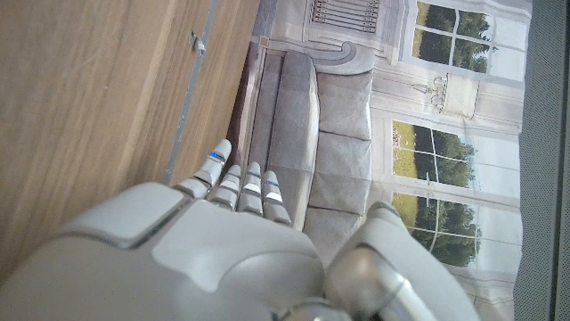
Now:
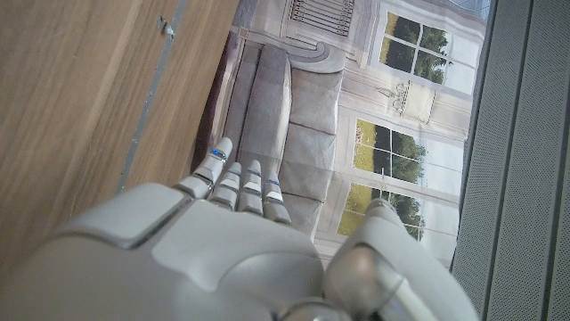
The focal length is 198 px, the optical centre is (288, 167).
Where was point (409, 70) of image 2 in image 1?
[446, 62]
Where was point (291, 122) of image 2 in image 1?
[321, 131]
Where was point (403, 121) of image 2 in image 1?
[443, 118]
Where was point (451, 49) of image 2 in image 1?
[494, 33]
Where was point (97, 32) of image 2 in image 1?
[129, 55]
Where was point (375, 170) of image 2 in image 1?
[418, 176]
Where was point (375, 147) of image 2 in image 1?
[415, 150]
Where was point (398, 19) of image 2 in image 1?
[430, 7]
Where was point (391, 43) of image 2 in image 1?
[424, 34]
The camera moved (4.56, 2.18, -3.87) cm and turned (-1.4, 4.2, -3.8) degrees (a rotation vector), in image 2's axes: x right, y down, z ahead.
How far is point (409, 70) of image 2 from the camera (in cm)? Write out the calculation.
Same point in image 1: (446, 62)
Lens distortion: small, but non-square pixels can throw off triangulation
Estimated depth ≈ 65.3 cm
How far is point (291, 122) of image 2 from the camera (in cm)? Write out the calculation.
Same point in image 1: (321, 131)
Lens distortion: small
Without the rotation = (321, 131) rotated by (1.4, -4.2, 3.8) degrees = (309, 128)
Disparity in x = 309 - 291 = 18 px
Pixels from centre = 309 - 288 = 21 px
Depth = (focal length · move right - pixels from centre · move ahead) / disparity = (198 · 4.56 - 21 · (-3.87)) / 18 = (902.88 - (-81.27)) / 18 = 984.15 / 18 = 54.7 cm
